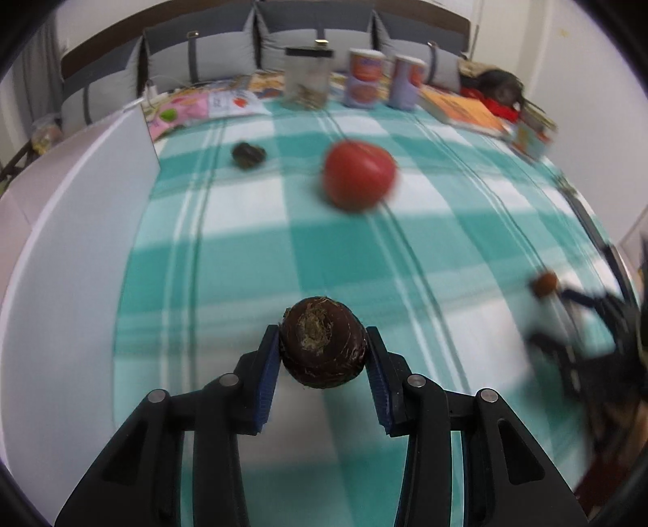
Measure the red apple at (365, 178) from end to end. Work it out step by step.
Actual span ≈ 6.1 cm
Endpoints: (322, 167), (394, 186)
Span in pixels = √((394 - 322)² + (186 - 167)²) = 74 px
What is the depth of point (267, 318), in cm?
15.9
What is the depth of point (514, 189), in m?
0.284
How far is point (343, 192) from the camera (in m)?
0.197
